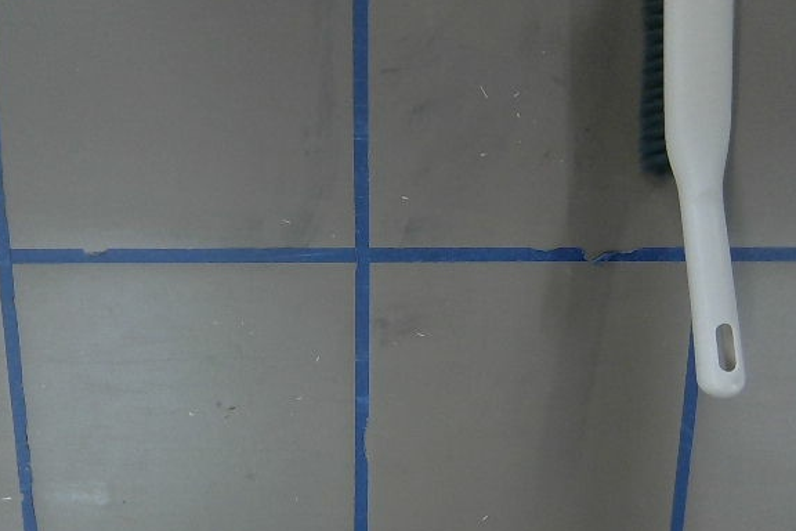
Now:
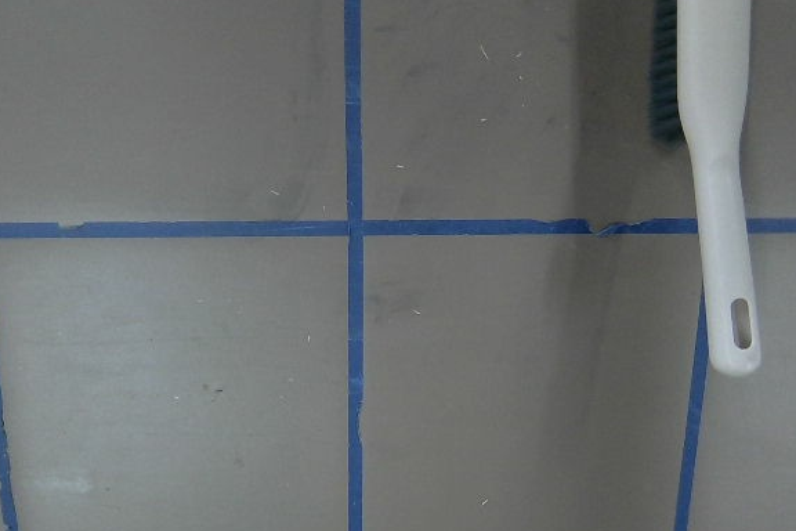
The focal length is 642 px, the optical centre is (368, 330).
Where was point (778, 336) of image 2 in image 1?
[766, 359]
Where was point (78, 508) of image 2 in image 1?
[95, 519]
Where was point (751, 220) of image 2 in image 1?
[737, 249]
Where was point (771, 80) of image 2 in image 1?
[755, 118]
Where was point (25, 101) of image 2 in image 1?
[55, 136]
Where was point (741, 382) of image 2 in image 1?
[728, 402]
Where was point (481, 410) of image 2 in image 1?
[482, 428]
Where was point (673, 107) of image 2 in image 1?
[661, 143]
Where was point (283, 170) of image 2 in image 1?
[295, 201]
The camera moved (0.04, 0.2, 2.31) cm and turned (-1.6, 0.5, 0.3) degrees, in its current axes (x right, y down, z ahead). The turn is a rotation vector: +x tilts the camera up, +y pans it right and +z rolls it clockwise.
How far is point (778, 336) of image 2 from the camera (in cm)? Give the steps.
In image 1: (766, 359)
Lens distortion: small
With the camera's turn undone = (766, 359) rotated by (1.6, -0.5, -0.3) degrees = (758, 339)
Shift in x = 758 - 778 = -20 px
Pixels from centre = 758 - 368 = 390 px
Depth = (focal length * move right - pixels from centre * move ahead) / shift = (642 * 0.04 - 390 * 2.31) / (-20) = (25.68 - 900.9) / (-20) = -875.22 / (-20) = 43.8 cm
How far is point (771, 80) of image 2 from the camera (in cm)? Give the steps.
In image 1: (755, 118)
Lens distortion: small
With the camera's turn undone = (755, 118) rotated by (1.6, -0.5, -0.3) degrees = (750, 97)
Shift in x = 750 - 771 = -21 px
Pixels from centre = 750 - 368 = 382 px
Depth = (focal length * move right - pixels from centre * move ahead) / shift = (642 * 0.04 - 382 * 2.31) / (-21) = (25.68 - 882.42) / (-21) = -856.74 / (-21) = 40.8 cm
